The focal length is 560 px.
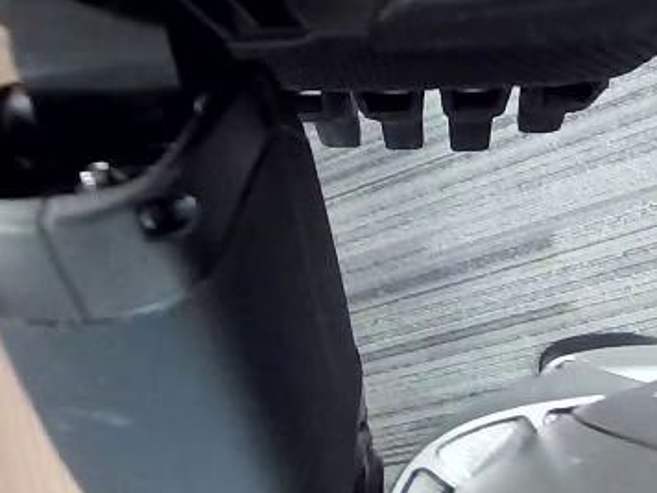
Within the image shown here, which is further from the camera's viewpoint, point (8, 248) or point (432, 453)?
point (432, 453)

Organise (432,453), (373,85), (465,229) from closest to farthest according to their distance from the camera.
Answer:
(373,85)
(432,453)
(465,229)

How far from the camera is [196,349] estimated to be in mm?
53

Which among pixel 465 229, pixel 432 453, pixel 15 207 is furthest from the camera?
pixel 465 229

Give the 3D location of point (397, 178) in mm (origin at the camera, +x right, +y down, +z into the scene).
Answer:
(79, -77, 619)

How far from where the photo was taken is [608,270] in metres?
0.514

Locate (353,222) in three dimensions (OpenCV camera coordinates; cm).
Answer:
(3.0, -2.8, 64.5)

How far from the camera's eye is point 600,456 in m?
0.108

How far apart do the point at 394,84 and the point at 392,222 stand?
555mm

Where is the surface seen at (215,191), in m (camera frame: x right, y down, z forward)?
(-0.010, -0.005, 0.053)

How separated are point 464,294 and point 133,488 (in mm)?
548

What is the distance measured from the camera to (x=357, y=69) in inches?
2.62

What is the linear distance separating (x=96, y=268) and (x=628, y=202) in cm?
55.2

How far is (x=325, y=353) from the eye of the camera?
0.222 feet

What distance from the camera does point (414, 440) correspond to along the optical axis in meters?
0.608

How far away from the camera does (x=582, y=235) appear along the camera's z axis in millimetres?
524

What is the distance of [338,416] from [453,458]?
0.082 metres

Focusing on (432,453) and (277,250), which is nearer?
(277,250)

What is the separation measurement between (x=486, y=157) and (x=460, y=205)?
58mm

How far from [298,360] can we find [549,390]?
0.427 ft

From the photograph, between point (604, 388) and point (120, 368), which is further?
point (604, 388)

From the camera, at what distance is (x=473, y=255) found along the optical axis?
57.7cm

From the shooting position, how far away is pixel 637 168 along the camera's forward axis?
49.9 cm
